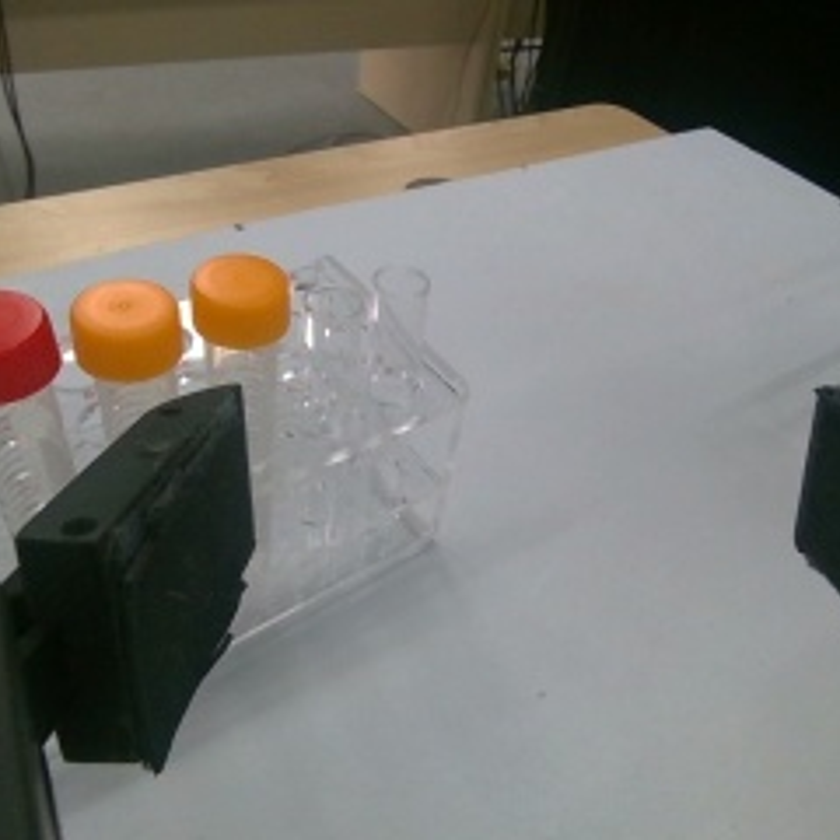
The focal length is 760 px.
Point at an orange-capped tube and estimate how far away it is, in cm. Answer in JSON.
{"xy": [124, 309], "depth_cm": 15.0}
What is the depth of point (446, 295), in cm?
38.3
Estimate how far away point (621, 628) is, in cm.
25.6
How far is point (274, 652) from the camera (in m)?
0.232
